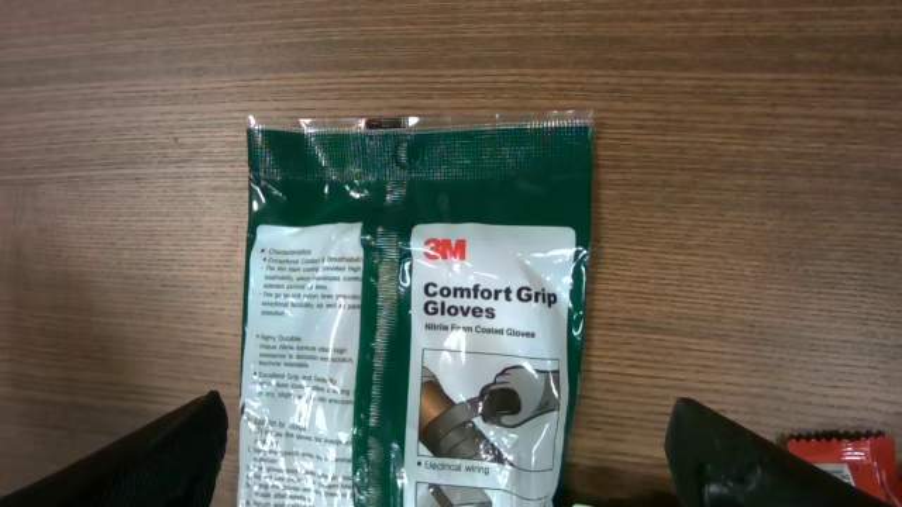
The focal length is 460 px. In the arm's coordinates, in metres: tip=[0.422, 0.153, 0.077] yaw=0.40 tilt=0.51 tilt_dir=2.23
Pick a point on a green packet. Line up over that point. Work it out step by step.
Green packet: pixel (420, 217)
Spot straight below the gripper: (475, 360)
Error right in the image ≈ -0.021 m
Error up in the image ≈ 0.053 m
Image right, in the arm's axes = (cos(yaw), sin(yaw)) = (cos(0.40), sin(0.40)) = (0.921, 0.389)
Image up, in the arm's axes = (-sin(yaw), cos(yaw)) = (-0.389, 0.921)
Move = error right · image right + error up · image up = -0.021 · (0.921, 0.389) + 0.053 · (-0.389, 0.921) = (-0.040, 0.041) m
Goal = tip + move = (0.422, 0.153) + (-0.040, 0.041) = (0.382, 0.194) m
Distance to move = √((-0.040)² + 0.041²) = 0.057 m
Lined up already (within 0.02 m)? 0.057 ≥ 0.02, so no
